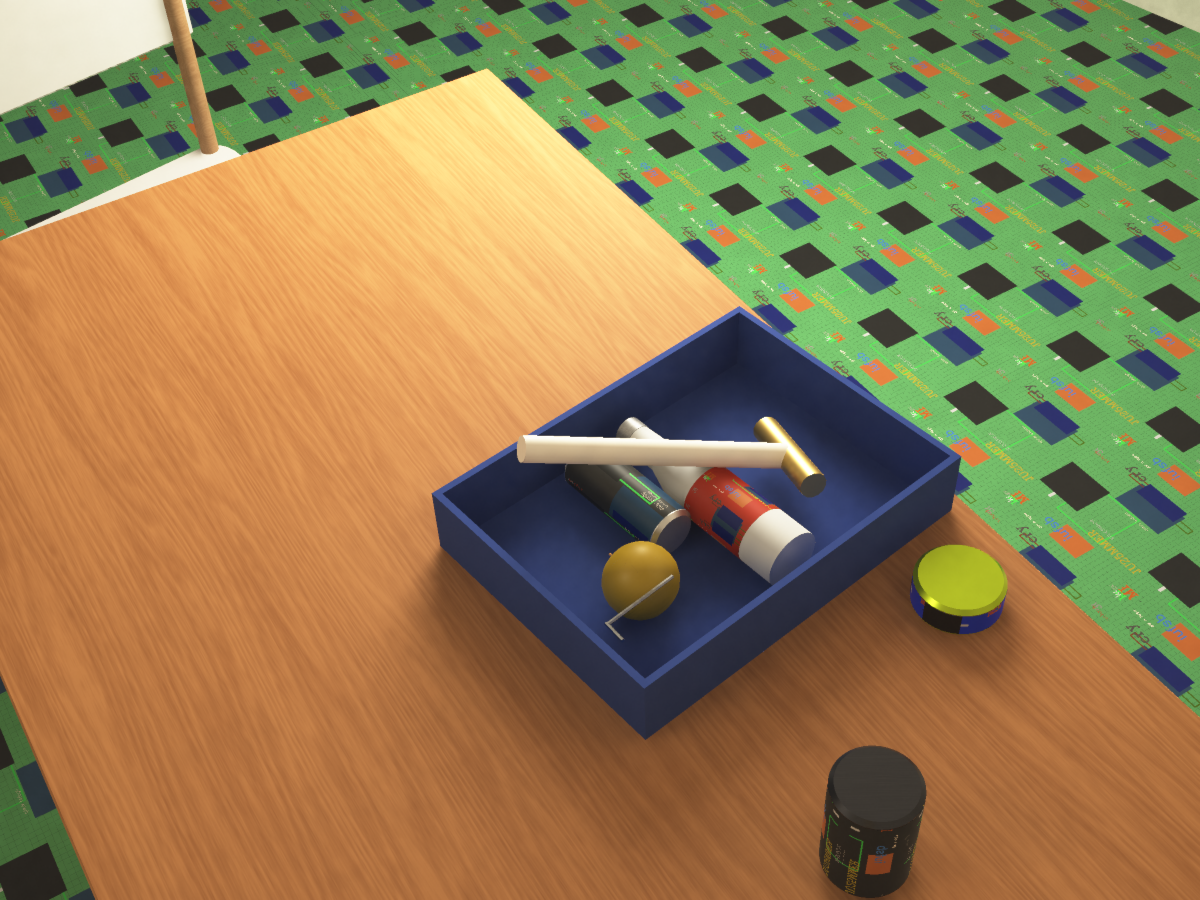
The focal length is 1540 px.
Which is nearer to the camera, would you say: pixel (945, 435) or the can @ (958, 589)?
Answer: The can @ (958, 589)
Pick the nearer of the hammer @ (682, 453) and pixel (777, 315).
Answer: The hammer @ (682, 453)
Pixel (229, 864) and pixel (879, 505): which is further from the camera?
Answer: Pixel (879, 505)
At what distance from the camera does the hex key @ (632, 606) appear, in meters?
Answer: 1.37 m
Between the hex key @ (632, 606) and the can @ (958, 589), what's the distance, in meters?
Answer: 0.30 m
